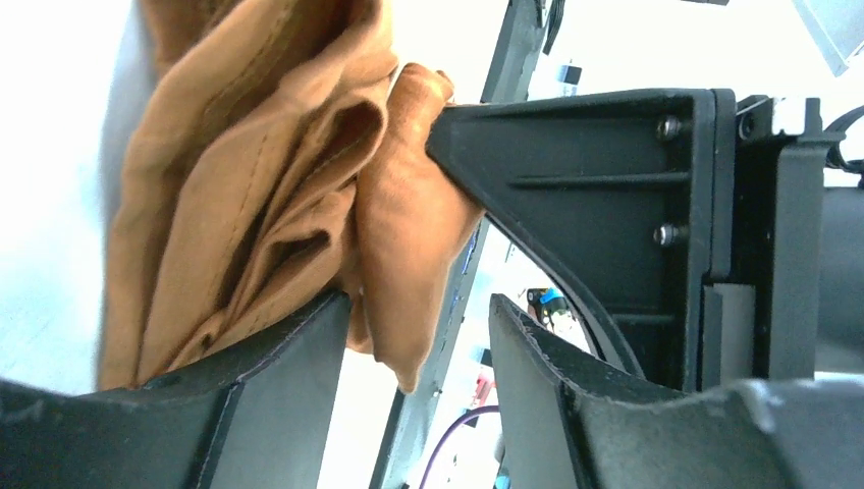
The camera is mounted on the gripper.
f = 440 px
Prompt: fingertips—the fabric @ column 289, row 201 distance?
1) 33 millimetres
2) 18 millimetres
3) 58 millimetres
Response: 3) 58 millimetres

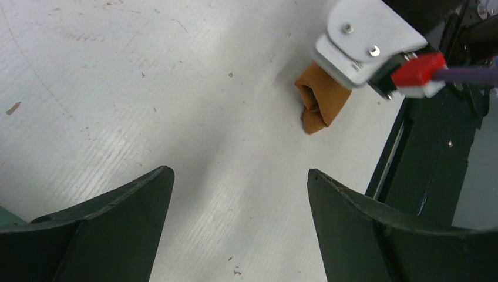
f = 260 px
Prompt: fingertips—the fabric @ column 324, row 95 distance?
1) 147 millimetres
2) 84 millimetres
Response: 1) 147 millimetres

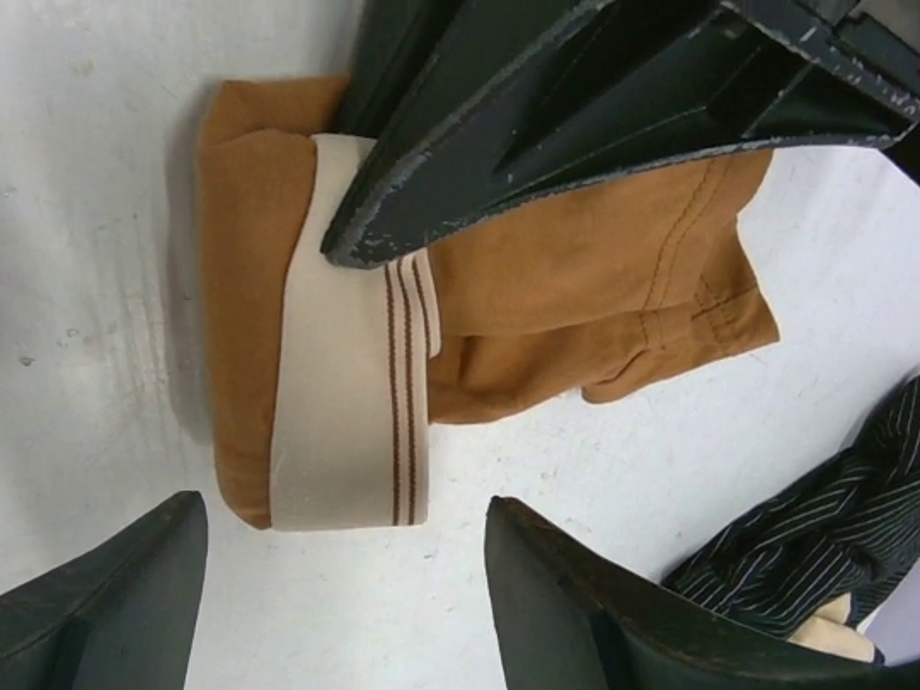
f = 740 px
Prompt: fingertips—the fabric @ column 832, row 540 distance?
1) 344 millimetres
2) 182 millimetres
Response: 1) 344 millimetres

